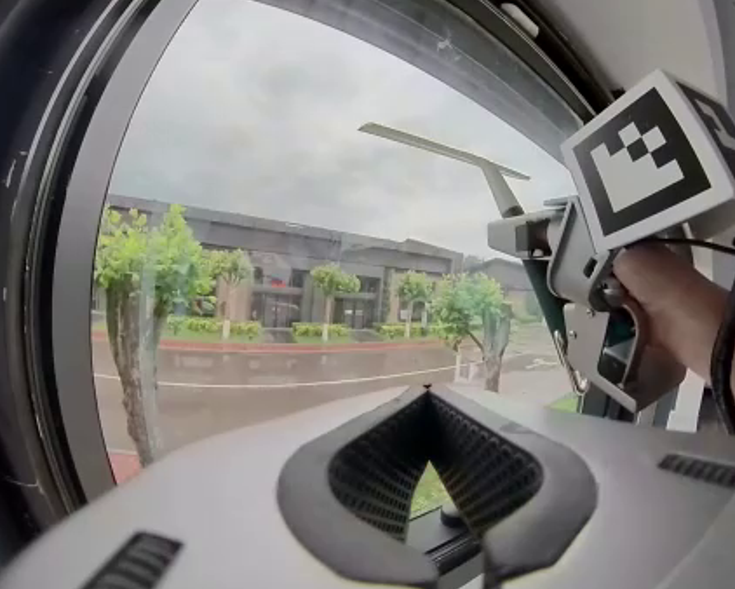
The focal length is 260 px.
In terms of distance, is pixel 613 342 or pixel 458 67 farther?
pixel 458 67

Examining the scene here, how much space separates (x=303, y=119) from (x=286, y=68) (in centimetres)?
6.3

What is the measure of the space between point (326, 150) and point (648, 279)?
0.30m

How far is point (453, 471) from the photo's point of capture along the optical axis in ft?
0.30

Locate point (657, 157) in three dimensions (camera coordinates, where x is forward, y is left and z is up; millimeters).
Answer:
(53, -107, 49)

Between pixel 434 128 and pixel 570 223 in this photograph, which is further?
pixel 434 128

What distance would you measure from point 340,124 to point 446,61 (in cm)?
20.8

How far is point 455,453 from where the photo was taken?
89mm

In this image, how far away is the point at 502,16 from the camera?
211 millimetres

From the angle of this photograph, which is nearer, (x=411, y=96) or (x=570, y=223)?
(x=570, y=223)

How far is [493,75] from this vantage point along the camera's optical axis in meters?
0.32

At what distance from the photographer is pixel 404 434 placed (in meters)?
0.09

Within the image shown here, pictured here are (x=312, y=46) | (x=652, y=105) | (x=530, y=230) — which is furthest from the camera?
(x=312, y=46)

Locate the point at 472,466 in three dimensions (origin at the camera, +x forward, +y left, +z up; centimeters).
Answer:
(7.8, -3.3, -6.0)

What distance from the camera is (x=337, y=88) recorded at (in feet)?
0.83

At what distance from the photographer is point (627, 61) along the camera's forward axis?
26.0 cm

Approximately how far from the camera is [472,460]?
78 millimetres

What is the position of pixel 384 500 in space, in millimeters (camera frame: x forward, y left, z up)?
(82, -3, -72)

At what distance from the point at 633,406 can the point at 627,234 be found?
9.1 centimetres

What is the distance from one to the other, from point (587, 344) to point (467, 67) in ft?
1.40

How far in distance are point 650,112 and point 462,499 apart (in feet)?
0.56

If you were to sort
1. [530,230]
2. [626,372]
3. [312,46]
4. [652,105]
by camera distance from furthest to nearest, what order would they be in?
[312,46] > [530,230] > [626,372] > [652,105]

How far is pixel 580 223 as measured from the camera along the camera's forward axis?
0.319ft
